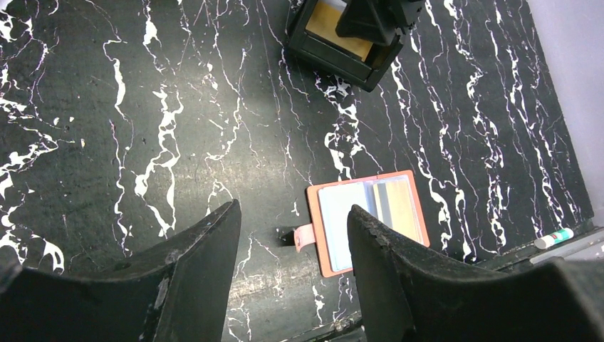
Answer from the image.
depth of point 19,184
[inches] 10.2 inches from the camera.
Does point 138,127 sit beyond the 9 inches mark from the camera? Yes
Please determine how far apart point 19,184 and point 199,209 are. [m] It comes to 0.150 meters.
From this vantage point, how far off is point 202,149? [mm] I'd say 322 millimeters.
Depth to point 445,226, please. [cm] Estimated at 43.0 centimeters.
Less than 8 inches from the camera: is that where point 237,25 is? No
